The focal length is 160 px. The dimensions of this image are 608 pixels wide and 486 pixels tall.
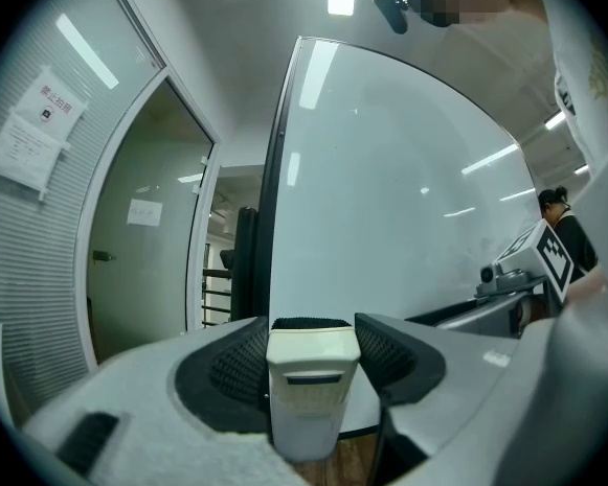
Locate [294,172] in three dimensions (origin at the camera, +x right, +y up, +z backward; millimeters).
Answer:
(-12, 87, -186)

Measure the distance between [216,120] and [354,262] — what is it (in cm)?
190.9

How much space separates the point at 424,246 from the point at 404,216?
5.1cm

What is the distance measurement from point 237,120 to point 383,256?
225.8cm

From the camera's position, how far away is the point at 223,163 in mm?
1533

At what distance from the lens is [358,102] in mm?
213

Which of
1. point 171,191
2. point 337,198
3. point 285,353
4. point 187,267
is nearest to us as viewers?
point 285,353

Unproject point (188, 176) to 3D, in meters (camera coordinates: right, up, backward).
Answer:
(-1.040, 0.605, -1.181)

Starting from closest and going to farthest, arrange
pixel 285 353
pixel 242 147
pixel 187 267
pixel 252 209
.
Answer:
pixel 285 353
pixel 252 209
pixel 187 267
pixel 242 147

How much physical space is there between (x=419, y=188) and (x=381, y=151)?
0.080 metres

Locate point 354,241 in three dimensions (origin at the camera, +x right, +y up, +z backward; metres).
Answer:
(0.059, 0.001, -0.181)

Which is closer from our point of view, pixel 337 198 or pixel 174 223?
pixel 337 198

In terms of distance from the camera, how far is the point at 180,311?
1.169 metres

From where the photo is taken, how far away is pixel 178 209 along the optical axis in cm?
112.8

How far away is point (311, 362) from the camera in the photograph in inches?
2.57

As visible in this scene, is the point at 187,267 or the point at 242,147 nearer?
the point at 187,267

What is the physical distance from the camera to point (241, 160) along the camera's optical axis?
153.5 cm

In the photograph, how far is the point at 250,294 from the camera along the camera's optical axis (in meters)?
0.156

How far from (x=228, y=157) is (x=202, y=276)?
130.2 cm

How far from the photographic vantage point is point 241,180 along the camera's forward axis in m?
2.089

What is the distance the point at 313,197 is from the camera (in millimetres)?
184

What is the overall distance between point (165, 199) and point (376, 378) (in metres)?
1.520

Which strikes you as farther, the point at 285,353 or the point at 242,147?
the point at 242,147
